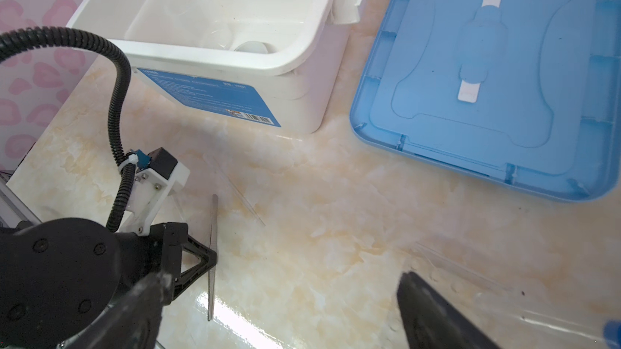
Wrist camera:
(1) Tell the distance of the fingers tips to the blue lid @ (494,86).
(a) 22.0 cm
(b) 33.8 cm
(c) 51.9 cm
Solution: b
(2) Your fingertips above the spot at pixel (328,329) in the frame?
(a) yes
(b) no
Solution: a
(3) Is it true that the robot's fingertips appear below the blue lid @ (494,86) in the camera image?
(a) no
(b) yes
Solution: b
